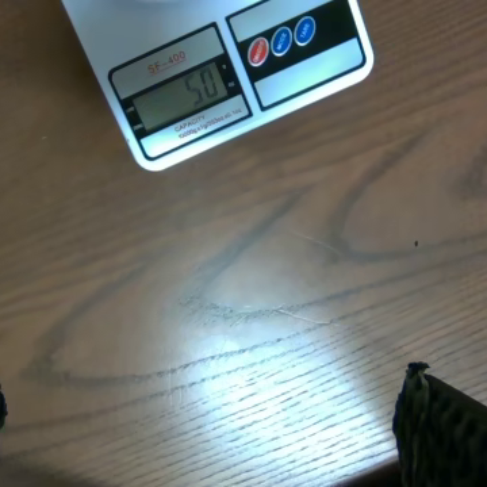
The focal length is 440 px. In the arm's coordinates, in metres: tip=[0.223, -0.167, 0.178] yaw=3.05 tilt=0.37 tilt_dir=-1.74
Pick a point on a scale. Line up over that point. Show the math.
Scale: pixel (310, 61)
Going straight down, the gripper lands at: (193, 271)
Offset right in the picture ≈ 0.066 m
Offset up in the picture ≈ 0.125 m
Picture right, in the arm's axes = (cos(yaw), sin(yaw)) = (cos(3.05), sin(3.05)) = (-0.996, 0.091)
Picture up, in the arm's axes = (-sin(yaw), cos(yaw)) = (-0.091, -0.996)
Move = offset right × picture right + offset up × picture up = 0.066 × (-0.996, 0.091) + 0.125 × (-0.091, -0.996) = (-0.077, -0.118) m
Target = tip + move = (0.223, -0.167) + (-0.077, -0.118) = (0.146, -0.285) m
Length of the move = √((-0.077)² + (-0.118)²) = 0.141 m
Lined up already (within 0.02 m)? 0.141 ≥ 0.02, so no
